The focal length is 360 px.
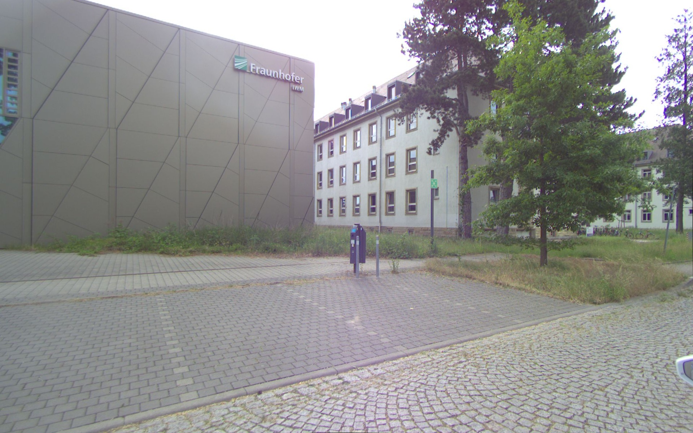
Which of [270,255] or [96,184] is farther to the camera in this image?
[96,184]

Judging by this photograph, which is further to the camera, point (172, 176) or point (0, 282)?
point (172, 176)

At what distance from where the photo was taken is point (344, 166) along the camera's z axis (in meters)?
40.1

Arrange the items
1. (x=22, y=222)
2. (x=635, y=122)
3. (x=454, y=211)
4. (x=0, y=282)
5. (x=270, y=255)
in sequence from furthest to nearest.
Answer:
(x=454, y=211) → (x=22, y=222) → (x=270, y=255) → (x=635, y=122) → (x=0, y=282)

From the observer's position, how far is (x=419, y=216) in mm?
29772

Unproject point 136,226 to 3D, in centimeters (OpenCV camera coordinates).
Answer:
(-942, 32, 1573)

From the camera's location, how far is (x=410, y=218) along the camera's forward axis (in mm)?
30736

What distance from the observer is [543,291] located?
799 cm

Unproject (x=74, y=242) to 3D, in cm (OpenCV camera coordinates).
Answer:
(-1034, 85, 1337)

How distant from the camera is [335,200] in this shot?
4203 centimetres

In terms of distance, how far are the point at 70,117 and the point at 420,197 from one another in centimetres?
2311

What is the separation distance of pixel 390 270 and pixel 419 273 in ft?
2.77

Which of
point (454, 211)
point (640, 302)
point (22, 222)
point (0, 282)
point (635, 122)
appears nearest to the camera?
point (640, 302)

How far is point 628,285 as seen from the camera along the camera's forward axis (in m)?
8.15

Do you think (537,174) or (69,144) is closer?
(537,174)

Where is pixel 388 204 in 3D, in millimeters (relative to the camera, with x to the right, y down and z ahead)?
(3759, -1388, 34356)

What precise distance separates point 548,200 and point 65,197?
17.6 metres

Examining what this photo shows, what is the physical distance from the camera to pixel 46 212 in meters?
14.1

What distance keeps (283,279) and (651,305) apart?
7669mm

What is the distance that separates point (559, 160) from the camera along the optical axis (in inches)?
407

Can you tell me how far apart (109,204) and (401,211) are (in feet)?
73.1

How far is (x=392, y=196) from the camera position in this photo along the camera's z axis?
3273 centimetres

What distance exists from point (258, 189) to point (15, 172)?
9466 millimetres
